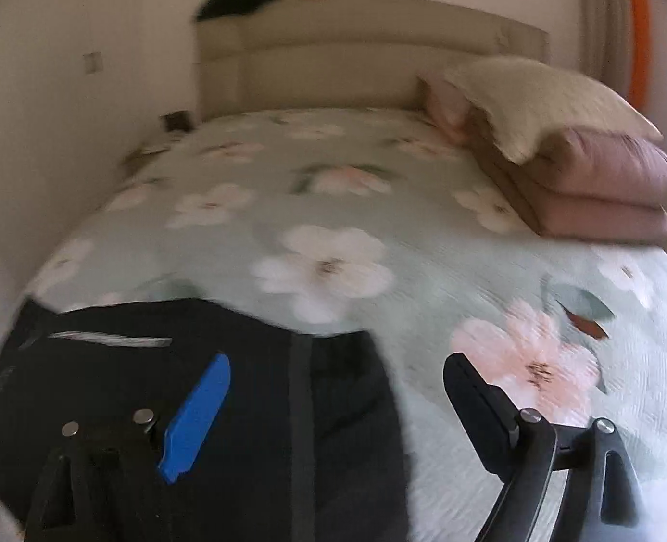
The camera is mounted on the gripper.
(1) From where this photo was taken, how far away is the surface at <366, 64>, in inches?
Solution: Estimated at 45.4 in.
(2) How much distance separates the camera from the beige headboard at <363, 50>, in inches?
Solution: I'd estimate 44.0 in.
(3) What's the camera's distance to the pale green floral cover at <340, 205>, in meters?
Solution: The depth is 0.572 m.
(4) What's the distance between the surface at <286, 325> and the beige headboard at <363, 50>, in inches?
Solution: They're about 53.9 in apart.
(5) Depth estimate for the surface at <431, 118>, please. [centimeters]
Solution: Around 112.2 cm.
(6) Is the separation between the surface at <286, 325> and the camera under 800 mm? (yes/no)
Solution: Yes.
